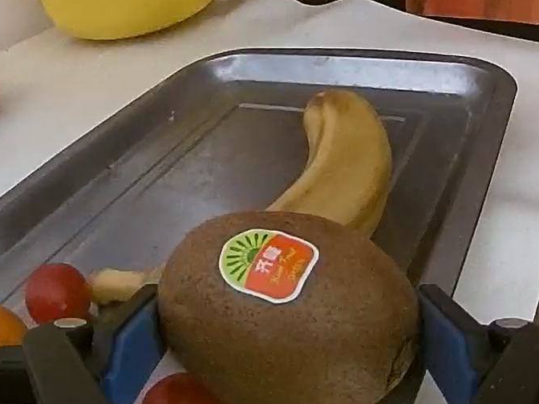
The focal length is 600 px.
Operator: Quick check: width of the orange-green sticker (mm)?
Robot: 19 millimetres
Operator: Would the brown kiwi at x=318, y=357 make it through a 20 millimetres-wide passage? (yes/no)
Robot: no
